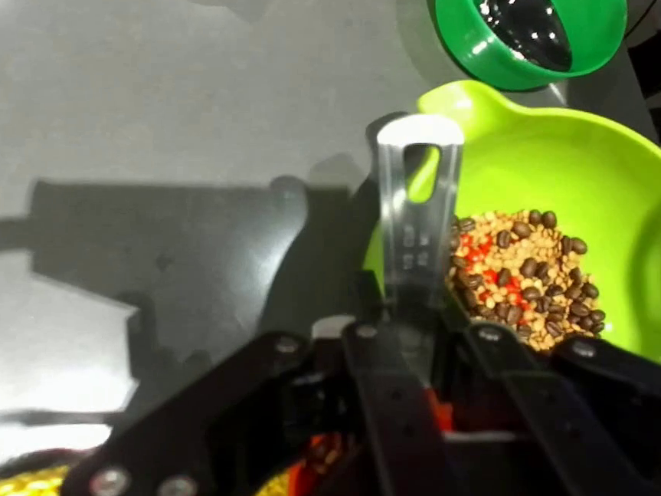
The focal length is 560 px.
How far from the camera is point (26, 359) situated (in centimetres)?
25.0

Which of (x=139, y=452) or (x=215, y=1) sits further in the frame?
(x=215, y=1)

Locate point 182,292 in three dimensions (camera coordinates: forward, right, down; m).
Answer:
(0.280, -0.075, 0.022)

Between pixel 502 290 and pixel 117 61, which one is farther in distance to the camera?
pixel 502 290

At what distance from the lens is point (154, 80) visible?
296mm

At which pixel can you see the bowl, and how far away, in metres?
[612, 162], 0.301 metres

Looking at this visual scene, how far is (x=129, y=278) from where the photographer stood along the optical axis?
273 millimetres

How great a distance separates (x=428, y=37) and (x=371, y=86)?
5.6cm

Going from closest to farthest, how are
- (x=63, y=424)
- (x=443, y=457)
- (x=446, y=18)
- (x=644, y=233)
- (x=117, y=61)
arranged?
(x=443, y=457) < (x=63, y=424) < (x=117, y=61) < (x=644, y=233) < (x=446, y=18)

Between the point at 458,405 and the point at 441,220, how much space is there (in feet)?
0.147

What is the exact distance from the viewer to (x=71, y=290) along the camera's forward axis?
263mm

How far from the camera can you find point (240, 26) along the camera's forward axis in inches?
12.59

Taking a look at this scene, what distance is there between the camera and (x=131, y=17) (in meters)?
0.299

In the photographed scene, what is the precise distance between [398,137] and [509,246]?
21.6cm

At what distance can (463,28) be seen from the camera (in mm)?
341

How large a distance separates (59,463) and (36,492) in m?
0.052

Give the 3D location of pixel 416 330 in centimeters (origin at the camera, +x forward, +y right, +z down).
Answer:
(15.0, 2.3, 2.2)

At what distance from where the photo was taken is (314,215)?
313 millimetres

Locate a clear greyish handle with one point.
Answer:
(421, 207)
